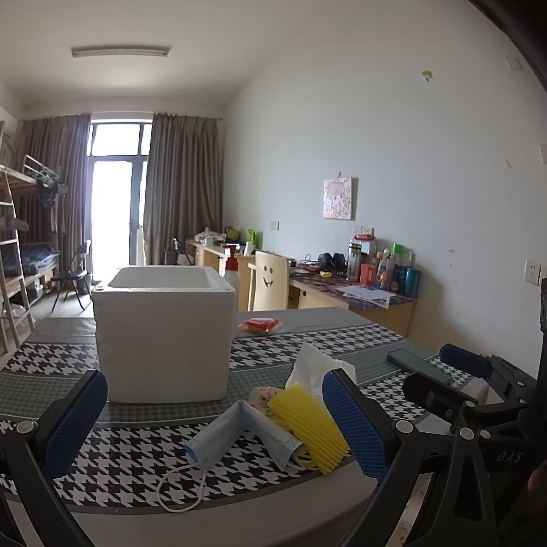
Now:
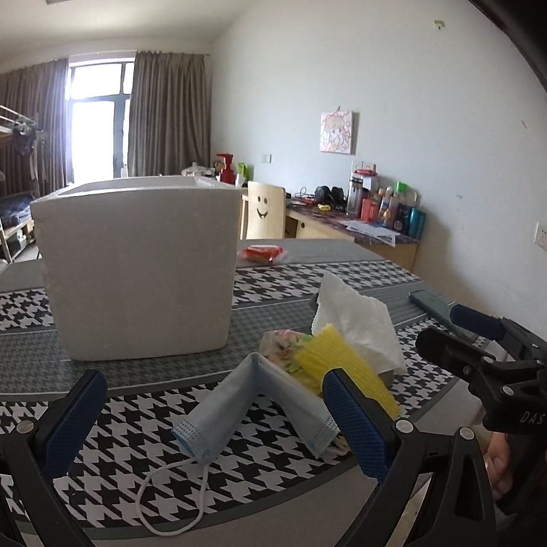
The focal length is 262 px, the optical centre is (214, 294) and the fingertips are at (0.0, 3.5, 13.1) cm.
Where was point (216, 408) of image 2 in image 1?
[213, 431]
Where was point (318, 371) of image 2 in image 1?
[287, 415]
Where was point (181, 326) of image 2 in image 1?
[192, 381]
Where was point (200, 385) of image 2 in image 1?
[204, 423]
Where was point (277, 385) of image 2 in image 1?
[257, 422]
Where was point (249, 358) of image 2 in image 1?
[237, 403]
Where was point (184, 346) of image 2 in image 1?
[194, 397]
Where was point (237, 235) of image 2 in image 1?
[239, 311]
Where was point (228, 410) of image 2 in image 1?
[221, 434]
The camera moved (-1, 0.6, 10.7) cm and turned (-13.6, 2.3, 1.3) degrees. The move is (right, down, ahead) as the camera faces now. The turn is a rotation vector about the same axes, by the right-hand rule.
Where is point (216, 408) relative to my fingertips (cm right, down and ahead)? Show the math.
Match in image 1: (213, 431)
Lens distortion: too large to triangulate
Depth ≈ 15.9 cm
Right of the camera ≈ 0.2 cm
Down from the camera ≈ 7.4 cm
Offset = (right, down, depth) - fingertips = (0.2, 7.4, 15.9) - (0.0, 3.5, 13.1) = (0.2, 3.9, 2.8) cm
Between the fingers? no
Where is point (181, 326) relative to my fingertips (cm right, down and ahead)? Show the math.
Match in image 1: (192, 381)
Lens distortion: small
Corrected for the turn = (192, 381) rotated by (13.6, -2.3, -1.3) degrees = (184, 317)
Shift in y = 317 - 326 = -9 px, too small to triangulate
Depth ≈ 24.0 cm
Right of the camera = (x - centre x) × depth / focal length = (181 - 214) × 24.0 / 262 = -3.0 cm
Down from the camera = (y - centre y) × depth / focal length = (326 - 294) × 24.0 / 262 = 2.9 cm
Offset = (right, down, depth) - fingertips = (-3.0, 2.9, 24.0) - (0.0, 3.5, 13.1) = (-3.0, -0.6, 10.9) cm
Between the fingers? no
